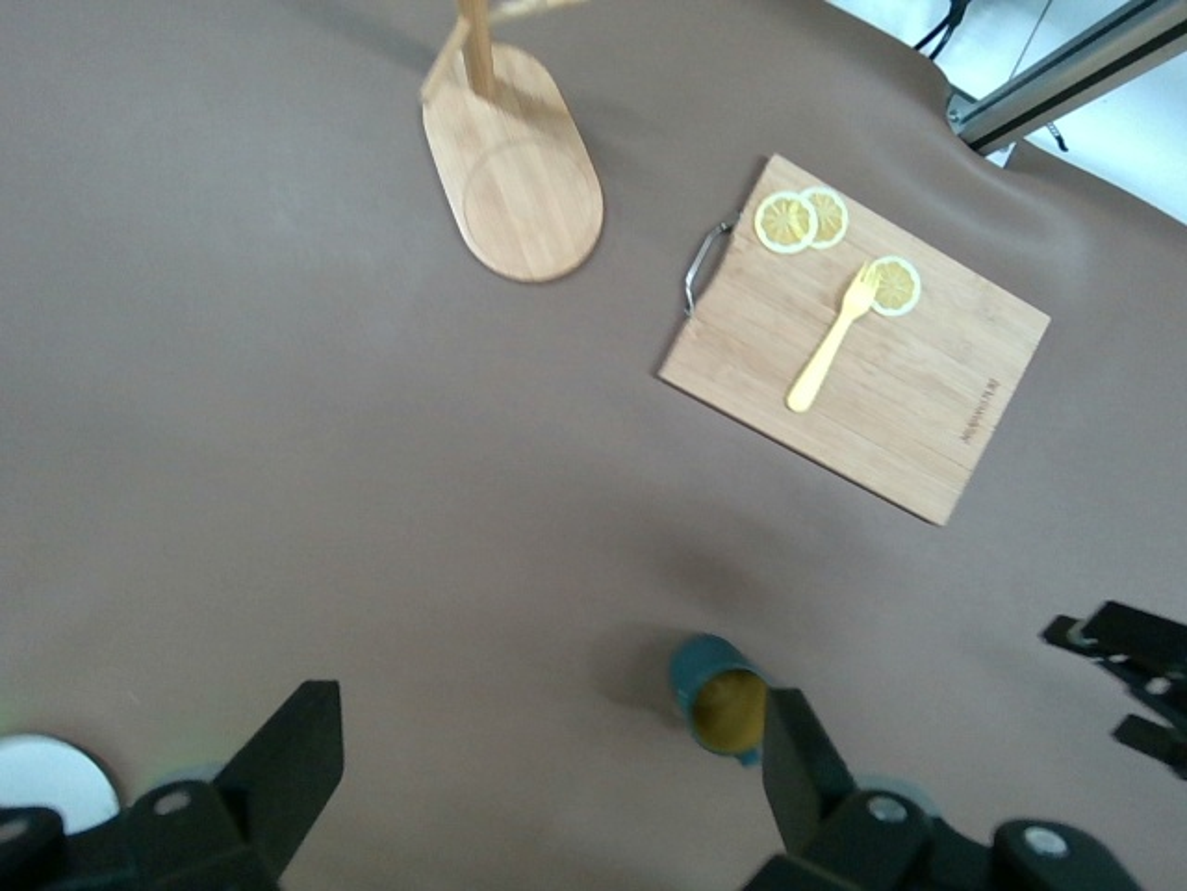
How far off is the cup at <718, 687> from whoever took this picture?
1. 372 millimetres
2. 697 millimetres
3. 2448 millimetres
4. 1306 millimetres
2
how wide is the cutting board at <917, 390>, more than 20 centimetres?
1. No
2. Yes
2
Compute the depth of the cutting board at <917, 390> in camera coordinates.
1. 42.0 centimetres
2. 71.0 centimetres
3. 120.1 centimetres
2
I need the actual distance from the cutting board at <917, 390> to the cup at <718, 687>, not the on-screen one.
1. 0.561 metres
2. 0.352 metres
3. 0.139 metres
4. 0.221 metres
2
